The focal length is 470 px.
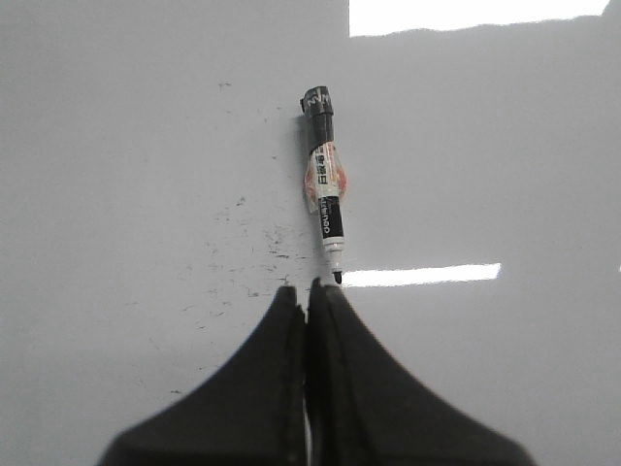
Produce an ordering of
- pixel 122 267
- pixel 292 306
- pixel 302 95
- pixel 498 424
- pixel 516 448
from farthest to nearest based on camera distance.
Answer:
pixel 302 95, pixel 122 267, pixel 498 424, pixel 292 306, pixel 516 448

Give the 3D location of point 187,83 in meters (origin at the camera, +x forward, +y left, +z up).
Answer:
(0.364, 0.094, 0.098)

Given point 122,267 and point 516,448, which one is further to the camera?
point 122,267

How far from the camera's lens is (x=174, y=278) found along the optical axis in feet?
1.10

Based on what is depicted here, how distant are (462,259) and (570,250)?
0.248 ft

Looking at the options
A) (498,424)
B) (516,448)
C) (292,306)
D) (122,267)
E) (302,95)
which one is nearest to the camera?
(516,448)

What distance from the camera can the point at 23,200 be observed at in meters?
0.35

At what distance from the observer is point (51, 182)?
35.0 centimetres

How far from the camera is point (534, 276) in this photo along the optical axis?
0.33m

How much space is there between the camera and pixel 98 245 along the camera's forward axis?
341 mm

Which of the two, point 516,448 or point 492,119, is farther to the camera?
point 492,119

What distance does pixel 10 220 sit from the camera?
0.35 m

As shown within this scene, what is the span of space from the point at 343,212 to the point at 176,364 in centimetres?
15.5

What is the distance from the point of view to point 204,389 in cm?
7.3

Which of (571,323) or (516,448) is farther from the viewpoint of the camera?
(571,323)

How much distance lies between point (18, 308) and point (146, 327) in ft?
0.30

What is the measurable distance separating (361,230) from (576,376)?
0.561ft

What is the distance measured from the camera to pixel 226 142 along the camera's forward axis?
1.164ft

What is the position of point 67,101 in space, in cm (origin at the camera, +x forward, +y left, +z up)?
(36.2, 18.4, 8.3)

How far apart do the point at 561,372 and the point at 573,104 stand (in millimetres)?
193

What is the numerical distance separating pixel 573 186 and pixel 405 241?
0.13 meters

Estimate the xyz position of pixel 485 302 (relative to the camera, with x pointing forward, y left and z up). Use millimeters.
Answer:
(329, -120, -63)

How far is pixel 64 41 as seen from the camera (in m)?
0.37
